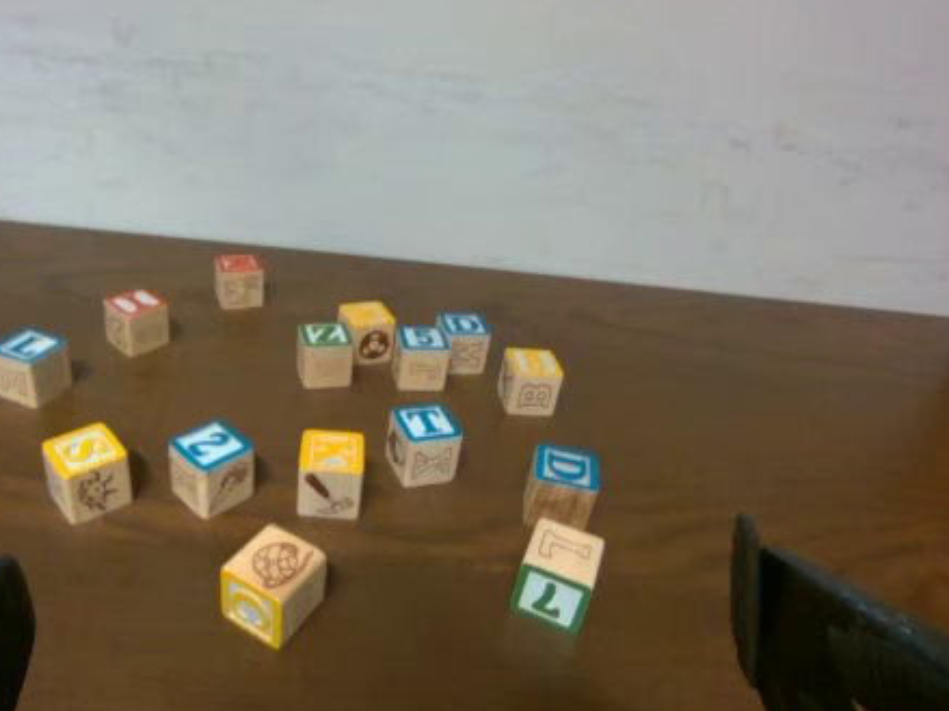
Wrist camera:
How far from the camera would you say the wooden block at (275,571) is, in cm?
27.0cm

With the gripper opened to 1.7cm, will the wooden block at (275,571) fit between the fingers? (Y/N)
N

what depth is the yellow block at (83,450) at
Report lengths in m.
0.317m

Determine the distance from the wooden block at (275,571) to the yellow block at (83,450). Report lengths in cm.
11.2cm

